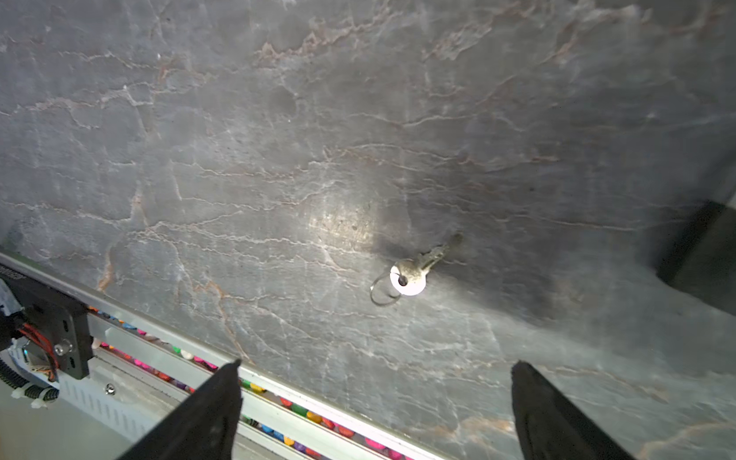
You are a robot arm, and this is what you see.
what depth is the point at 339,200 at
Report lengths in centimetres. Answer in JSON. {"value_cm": 14.4}
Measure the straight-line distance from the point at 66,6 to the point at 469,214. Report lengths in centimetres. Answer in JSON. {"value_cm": 25.3}
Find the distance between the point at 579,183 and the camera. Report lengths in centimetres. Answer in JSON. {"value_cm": 10.7}
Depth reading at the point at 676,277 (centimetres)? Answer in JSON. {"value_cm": 9.6}
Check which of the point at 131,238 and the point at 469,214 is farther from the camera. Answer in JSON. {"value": "point at 131,238"}
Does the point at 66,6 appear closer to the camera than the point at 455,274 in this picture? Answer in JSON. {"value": false}
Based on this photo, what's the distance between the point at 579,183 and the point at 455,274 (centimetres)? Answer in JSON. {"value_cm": 5.8}
